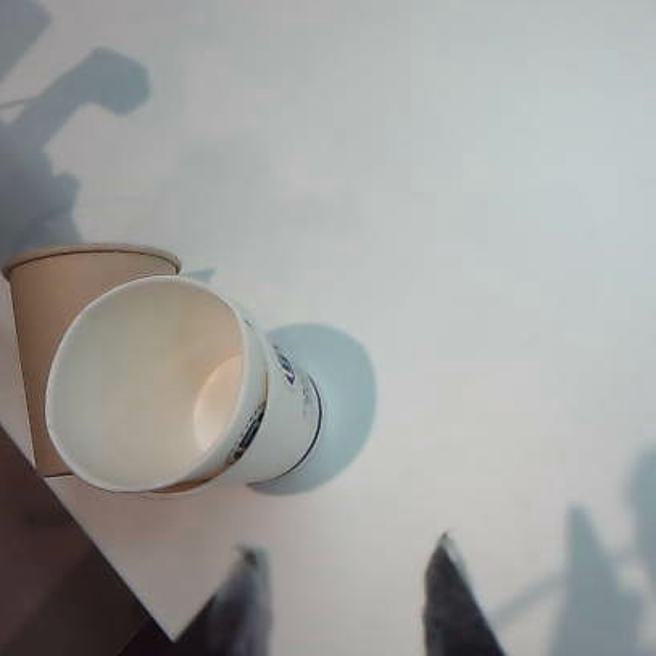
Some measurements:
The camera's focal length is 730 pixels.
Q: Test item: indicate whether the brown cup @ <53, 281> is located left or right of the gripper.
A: My answer: left.
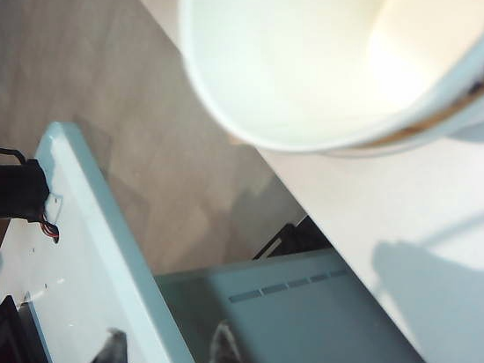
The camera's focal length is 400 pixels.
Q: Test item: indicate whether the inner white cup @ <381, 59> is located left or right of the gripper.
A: My answer: right.
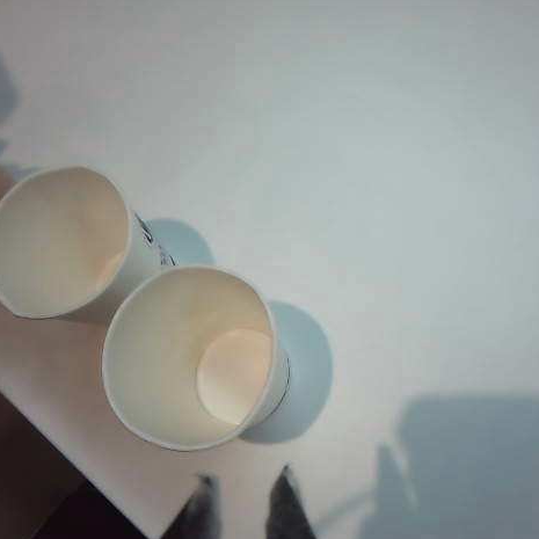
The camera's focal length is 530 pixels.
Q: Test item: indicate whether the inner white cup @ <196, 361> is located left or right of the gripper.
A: My answer: left.
